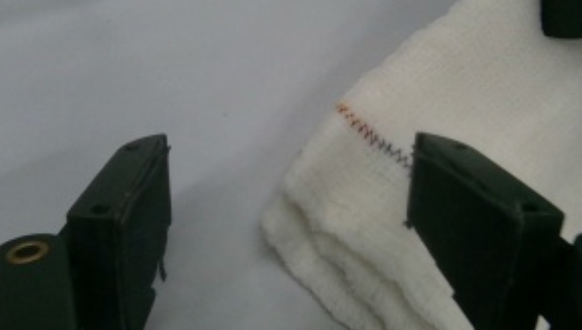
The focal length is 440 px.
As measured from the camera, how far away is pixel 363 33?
183mm

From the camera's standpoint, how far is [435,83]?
0.404 feet

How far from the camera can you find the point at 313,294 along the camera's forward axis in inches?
4.81

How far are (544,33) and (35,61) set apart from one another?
0.154 metres

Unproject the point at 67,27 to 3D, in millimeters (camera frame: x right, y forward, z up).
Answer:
(-73, 134, 45)

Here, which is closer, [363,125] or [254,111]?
[363,125]

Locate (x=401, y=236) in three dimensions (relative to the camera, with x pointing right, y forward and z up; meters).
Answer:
(0.025, 0.104, -0.016)

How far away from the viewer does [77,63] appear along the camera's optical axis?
0.129 metres

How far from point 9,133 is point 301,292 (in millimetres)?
91

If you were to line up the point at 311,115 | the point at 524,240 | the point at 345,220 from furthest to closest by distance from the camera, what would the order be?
the point at 311,115
the point at 345,220
the point at 524,240

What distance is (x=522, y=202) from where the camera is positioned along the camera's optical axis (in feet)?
0.238

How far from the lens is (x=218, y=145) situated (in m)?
0.133

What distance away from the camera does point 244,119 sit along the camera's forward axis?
14.1 centimetres

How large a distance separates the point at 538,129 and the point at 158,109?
0.390ft

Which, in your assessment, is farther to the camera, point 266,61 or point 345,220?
point 266,61

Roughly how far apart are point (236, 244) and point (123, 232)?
0.196 feet

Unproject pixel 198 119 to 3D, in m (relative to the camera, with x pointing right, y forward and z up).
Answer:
(-0.029, 0.135, 0.014)

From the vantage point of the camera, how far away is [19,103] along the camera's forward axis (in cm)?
11.6

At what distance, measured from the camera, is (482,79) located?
0.131m

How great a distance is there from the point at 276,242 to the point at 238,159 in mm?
28

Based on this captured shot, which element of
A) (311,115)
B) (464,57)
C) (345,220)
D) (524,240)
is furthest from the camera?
(311,115)

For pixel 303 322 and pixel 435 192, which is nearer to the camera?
pixel 435 192

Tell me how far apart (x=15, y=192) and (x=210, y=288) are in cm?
5.6
